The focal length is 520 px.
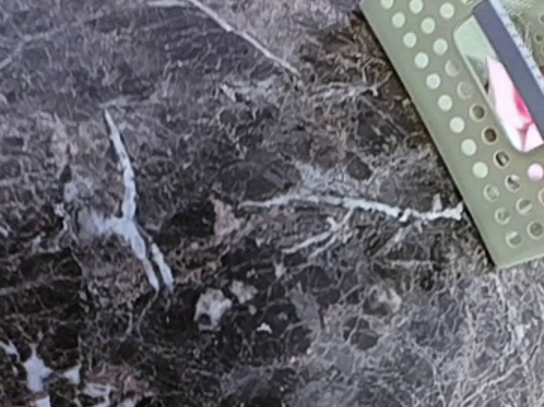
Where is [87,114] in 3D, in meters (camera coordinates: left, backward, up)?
(0.069, -0.184, 0.034)

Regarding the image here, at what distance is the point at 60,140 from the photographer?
174 millimetres

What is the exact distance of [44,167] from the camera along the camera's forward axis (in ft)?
0.55

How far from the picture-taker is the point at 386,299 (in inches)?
9.00

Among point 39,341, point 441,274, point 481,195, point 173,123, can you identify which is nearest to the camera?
point 39,341

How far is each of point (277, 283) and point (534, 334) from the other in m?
0.19

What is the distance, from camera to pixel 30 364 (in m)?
0.14

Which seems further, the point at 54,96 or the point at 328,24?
the point at 328,24

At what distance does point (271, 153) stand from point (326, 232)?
0.04m

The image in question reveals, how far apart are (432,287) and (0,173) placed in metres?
0.20

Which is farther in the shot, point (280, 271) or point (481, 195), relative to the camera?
point (481, 195)

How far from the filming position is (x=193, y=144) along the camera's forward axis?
20.5 cm

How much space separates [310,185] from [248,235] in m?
0.04

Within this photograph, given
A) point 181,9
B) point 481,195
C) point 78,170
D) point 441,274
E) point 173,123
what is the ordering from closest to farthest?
point 78,170, point 173,123, point 181,9, point 441,274, point 481,195

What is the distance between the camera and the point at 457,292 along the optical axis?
0.26m

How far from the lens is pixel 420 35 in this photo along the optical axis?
0.923 ft

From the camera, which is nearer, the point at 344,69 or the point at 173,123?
the point at 173,123

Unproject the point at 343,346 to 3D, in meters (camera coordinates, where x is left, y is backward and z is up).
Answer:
(-0.029, -0.205, -0.059)

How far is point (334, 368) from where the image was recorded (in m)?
0.20

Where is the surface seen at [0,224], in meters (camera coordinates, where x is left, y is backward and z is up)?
(0.087, -0.151, -0.005)

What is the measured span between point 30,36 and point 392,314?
19.6 centimetres

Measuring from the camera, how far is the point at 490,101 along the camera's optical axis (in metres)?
0.26

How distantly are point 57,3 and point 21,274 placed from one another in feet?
0.38
